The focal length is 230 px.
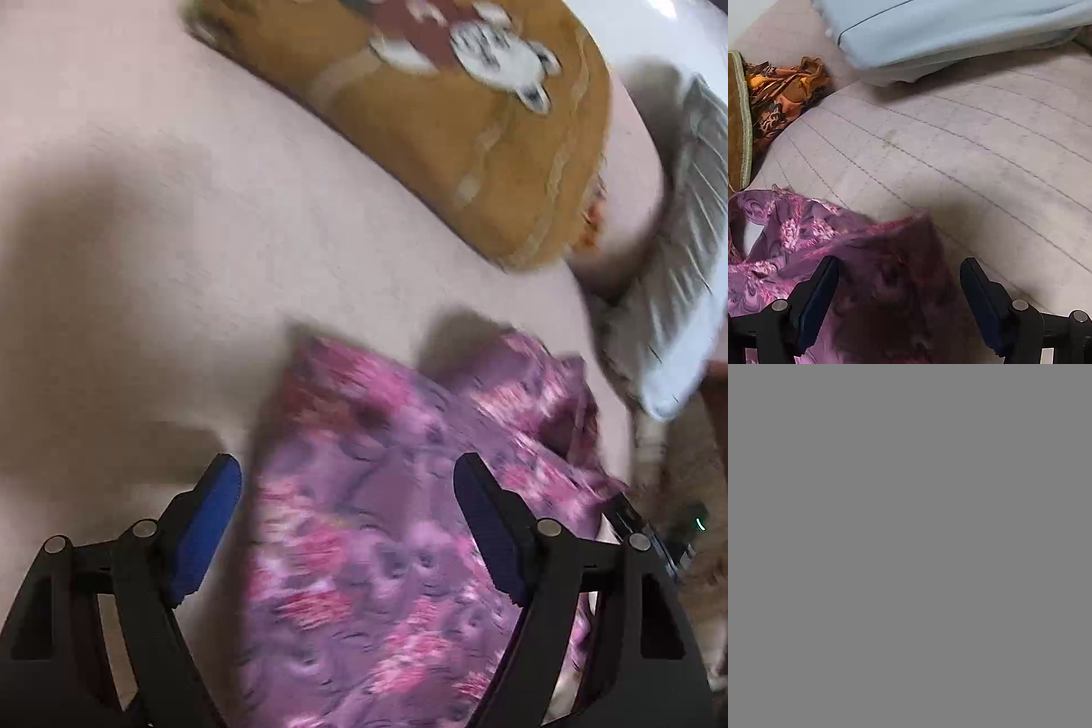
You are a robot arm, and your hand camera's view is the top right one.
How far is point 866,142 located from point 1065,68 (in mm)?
227

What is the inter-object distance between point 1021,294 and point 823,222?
0.148 metres

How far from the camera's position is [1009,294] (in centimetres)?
11.0

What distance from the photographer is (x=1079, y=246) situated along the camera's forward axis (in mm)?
105

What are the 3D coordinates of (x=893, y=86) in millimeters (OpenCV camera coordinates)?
(-19, -116, 258)

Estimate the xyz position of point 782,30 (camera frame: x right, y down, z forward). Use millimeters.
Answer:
(-205, -262, 271)

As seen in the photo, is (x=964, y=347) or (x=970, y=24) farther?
(x=970, y=24)

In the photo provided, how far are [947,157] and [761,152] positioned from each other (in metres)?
0.310

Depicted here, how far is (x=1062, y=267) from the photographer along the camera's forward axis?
0.343 ft

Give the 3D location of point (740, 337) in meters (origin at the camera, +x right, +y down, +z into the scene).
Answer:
(-0.059, 0.053, 0.047)

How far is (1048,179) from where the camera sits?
13.2cm

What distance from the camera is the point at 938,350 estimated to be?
100 mm

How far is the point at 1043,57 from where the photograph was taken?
0.189 m

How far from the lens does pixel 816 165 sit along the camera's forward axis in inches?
9.33

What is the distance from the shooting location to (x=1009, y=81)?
0.189 meters

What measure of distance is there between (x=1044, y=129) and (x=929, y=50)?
107 millimetres

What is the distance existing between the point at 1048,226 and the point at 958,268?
62 mm

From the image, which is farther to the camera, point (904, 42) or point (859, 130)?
point (859, 130)

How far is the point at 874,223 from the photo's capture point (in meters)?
0.171

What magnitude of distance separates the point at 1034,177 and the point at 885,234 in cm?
10.5

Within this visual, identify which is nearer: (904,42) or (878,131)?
(904,42)

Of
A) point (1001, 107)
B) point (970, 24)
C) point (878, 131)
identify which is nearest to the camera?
point (970, 24)

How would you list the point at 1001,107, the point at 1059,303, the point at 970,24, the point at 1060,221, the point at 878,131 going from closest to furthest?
the point at 1059,303
the point at 1060,221
the point at 970,24
the point at 1001,107
the point at 878,131
